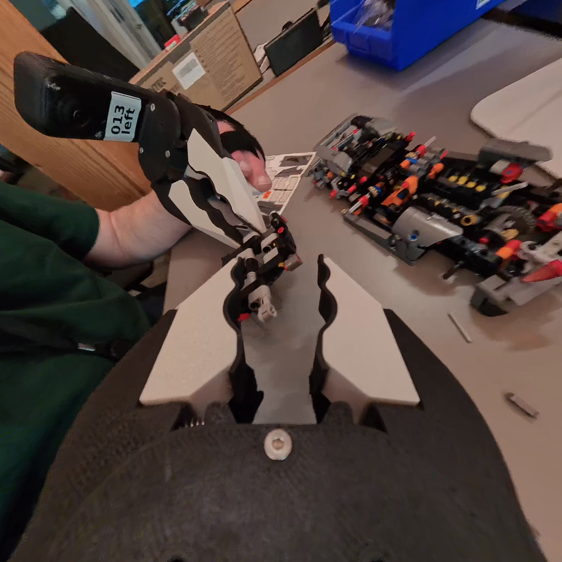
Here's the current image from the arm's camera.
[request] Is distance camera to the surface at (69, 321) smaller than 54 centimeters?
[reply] Yes.
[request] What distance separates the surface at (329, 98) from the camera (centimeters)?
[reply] 42.8 centimeters.
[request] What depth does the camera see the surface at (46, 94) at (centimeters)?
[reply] 14.8 centimeters.
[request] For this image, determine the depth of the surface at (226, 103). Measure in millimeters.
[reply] 598 millimeters.
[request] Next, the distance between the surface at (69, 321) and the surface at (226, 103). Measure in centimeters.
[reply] 60.2 centimeters.
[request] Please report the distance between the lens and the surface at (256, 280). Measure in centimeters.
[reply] 14.3 centimeters.
